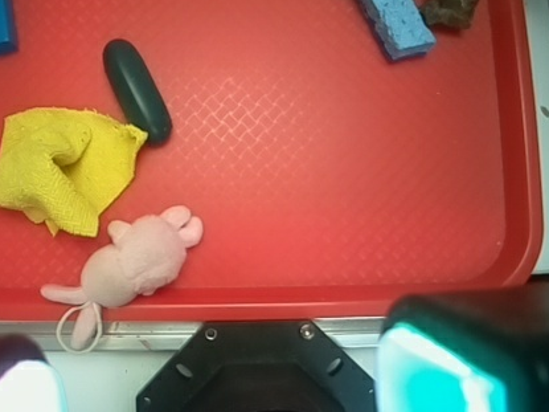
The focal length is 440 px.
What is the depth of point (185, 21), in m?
0.297
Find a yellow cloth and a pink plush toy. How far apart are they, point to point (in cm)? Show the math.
Yellow cloth: at (68, 167), depth ≈ 28.0 cm
Pink plush toy: at (140, 257), depth ≈ 26.2 cm
Difference in the image plane ≈ 7.5 cm
Depth difference = 28.0 - 26.2 = 1.8 cm
Distance = √(difference in the image plane² + depth difference²) = √(7.5² + 1.8²) = 7.7 cm
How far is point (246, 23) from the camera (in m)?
0.297
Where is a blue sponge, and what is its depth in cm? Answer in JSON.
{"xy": [392, 8], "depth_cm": 28.7}
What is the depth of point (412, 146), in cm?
29.5
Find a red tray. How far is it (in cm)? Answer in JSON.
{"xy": [379, 227], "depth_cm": 29.1}
